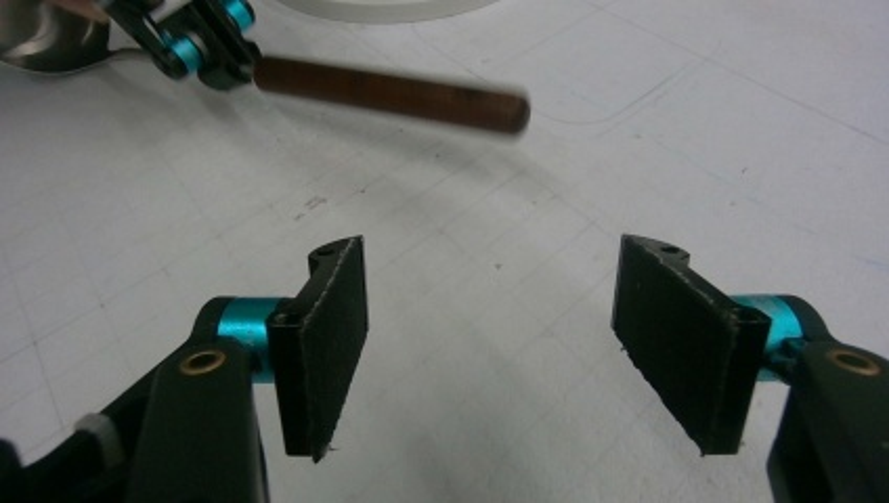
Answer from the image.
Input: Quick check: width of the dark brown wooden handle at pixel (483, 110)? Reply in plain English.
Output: It measures about 1.3 centimetres.
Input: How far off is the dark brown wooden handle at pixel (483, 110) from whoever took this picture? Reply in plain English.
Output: The dark brown wooden handle at pixel (483, 110) sits about 17.0 centimetres away.
